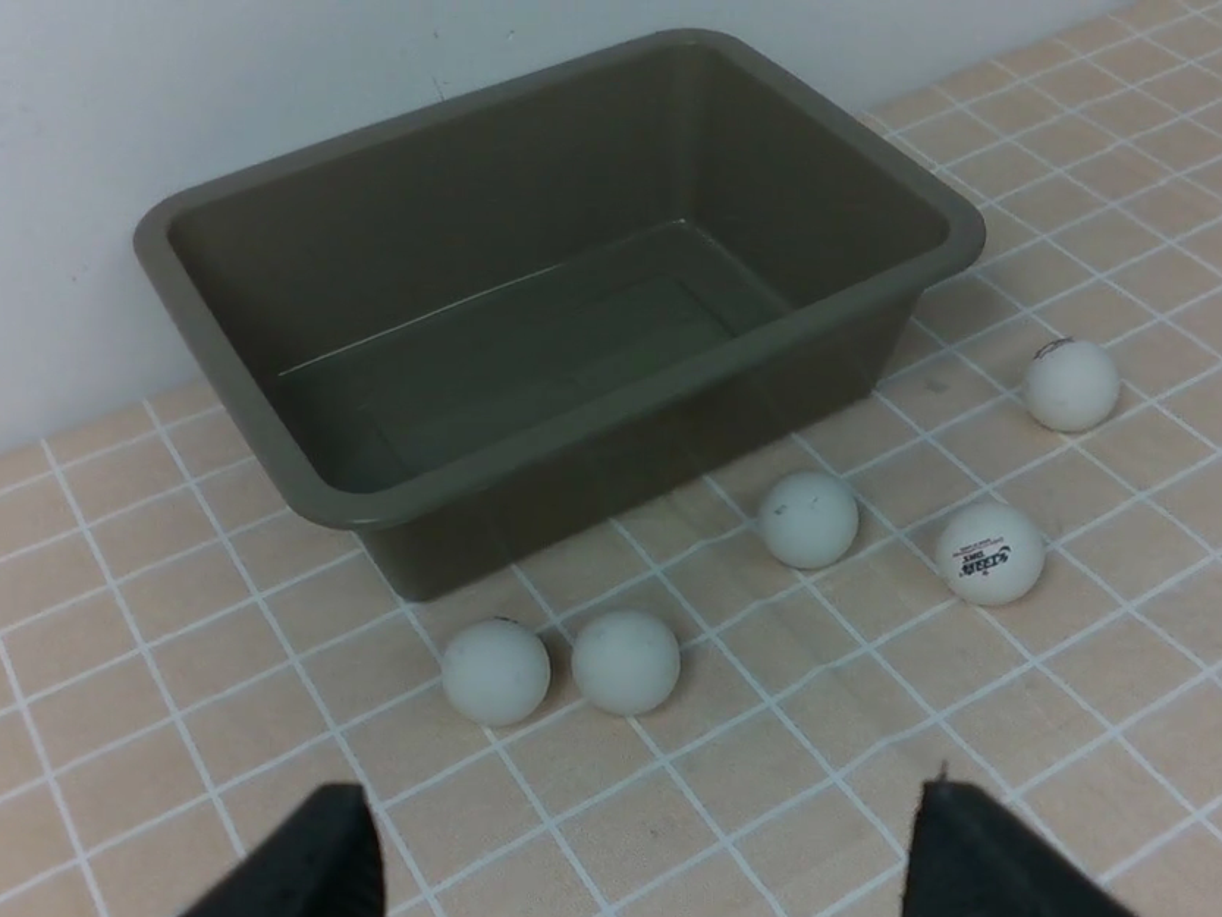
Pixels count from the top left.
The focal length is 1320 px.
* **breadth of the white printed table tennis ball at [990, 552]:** 3.8cm
